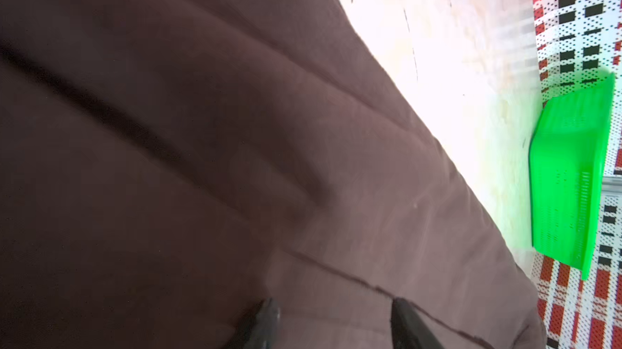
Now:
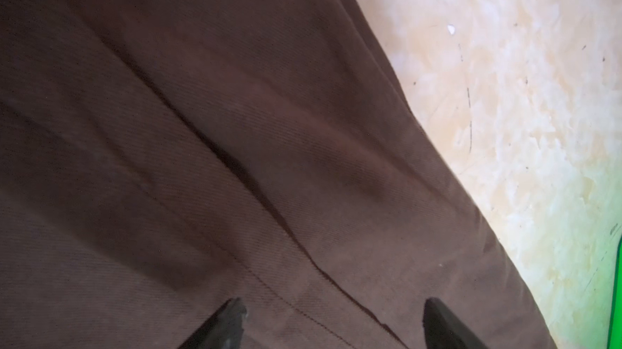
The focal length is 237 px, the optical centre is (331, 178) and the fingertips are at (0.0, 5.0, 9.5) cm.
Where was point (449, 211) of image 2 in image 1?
[417, 143]
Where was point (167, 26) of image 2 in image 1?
out of view
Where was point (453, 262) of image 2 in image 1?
[425, 199]
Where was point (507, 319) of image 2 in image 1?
[474, 240]
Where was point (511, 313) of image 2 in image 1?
[477, 234]
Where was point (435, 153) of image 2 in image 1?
[390, 81]
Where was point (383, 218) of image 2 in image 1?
[357, 164]
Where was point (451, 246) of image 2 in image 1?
[422, 182]
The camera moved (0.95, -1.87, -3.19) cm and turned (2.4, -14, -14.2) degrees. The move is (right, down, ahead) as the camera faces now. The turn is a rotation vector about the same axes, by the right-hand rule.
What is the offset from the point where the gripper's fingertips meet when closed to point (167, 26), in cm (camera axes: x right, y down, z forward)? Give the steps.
In image 1: out of view, so can't triangulate
Estimated depth ≈ 9.5 cm
Right of the camera ≈ -6.6 cm
Down from the camera ≈ -5.7 cm
From the fingertips = (right, down, depth) - fingertips = (-6.6, -5.7, 9.5) - (0.0, 5.0, 9.5) = (-6.6, -10.7, 0.0) cm
Between the fingers? no
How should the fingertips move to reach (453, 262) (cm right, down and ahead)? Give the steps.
In image 1: (425, 199)
Lens distortion: small
With the camera's turn undone = (425, 199) rotated by (-2.4, 14, 14.2) degrees = (490, 246)
Parallax in x = 490 - 453 = 37 px
Pixels from centre = 490 - 331 = 159 px
Depth = (focal length × move right - pixels from centre × move ahead) / parallax = (237 × 0.95 - 159 × (-3.19)) / 37 = (225.15 - (-507.21)) / 37 = 732.36 / 37 = 19.8 cm
Right of the camera ≈ 10.2 cm
Down from the camera ≈ 6.6 cm
From the fingertips = (right, down, depth) - fingertips = (10.2, 6.6, 19.8) - (0.0, 5.0, 9.5) = (10.2, 1.6, 10.3) cm
Between the fingers? no
